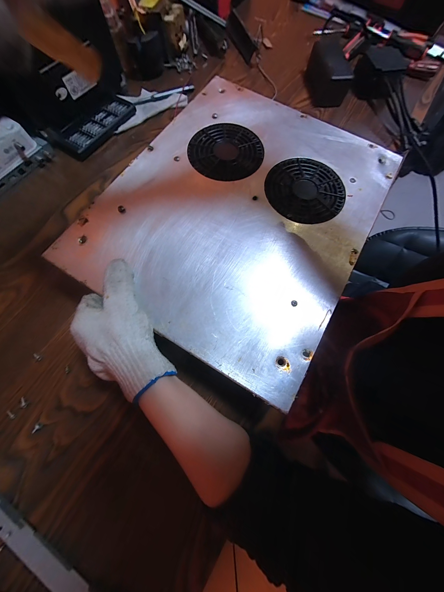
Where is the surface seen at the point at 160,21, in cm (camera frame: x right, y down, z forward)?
(-12.2, -54.4, 40.2)

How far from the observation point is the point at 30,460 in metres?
0.236

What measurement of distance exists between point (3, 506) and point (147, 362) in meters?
0.228

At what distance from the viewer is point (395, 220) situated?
1199 mm

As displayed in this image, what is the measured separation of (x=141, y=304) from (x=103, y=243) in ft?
0.320

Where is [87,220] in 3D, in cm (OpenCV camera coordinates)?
(-17.3, -9.7, 26.1)

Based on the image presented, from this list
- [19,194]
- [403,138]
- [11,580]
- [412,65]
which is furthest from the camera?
[412,65]

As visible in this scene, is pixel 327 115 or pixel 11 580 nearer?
pixel 11 580

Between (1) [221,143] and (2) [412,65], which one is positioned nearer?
(1) [221,143]

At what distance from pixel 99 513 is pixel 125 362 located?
7.95 inches

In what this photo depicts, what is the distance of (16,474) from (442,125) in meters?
2.037

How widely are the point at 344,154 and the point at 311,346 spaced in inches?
11.55

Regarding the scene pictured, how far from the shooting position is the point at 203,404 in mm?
217

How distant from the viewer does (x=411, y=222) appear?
1175 millimetres

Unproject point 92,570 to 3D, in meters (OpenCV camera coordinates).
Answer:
(-0.137, 0.292, 0.216)

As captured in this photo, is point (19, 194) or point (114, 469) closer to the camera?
point (114, 469)

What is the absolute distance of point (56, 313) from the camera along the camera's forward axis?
288 mm

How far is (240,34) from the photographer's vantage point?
48.9cm

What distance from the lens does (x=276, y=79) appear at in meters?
0.498

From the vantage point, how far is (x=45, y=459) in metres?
0.238

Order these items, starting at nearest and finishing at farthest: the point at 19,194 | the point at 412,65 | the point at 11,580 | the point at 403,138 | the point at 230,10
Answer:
the point at 11,580 → the point at 19,194 → the point at 403,138 → the point at 412,65 → the point at 230,10

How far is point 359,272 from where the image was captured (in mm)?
653

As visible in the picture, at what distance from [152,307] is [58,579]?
28.8 centimetres
